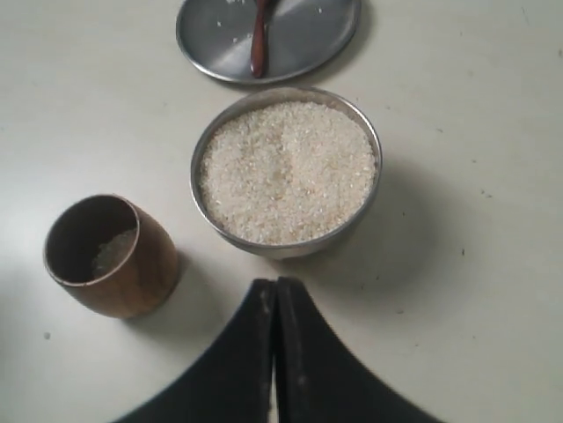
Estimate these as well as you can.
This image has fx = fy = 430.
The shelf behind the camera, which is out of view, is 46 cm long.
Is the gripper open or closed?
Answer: It looks closed.
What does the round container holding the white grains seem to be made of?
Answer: It seems to be made of metal.
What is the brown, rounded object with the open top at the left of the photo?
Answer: It is a brown cup that looks wooden.
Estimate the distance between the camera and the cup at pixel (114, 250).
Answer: 33.0 centimetres
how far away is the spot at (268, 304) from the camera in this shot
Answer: 9.9 centimetres
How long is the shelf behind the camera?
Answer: The shelf behind the camera is 46 cm long.
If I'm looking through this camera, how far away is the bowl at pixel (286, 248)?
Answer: 27.3 centimetres
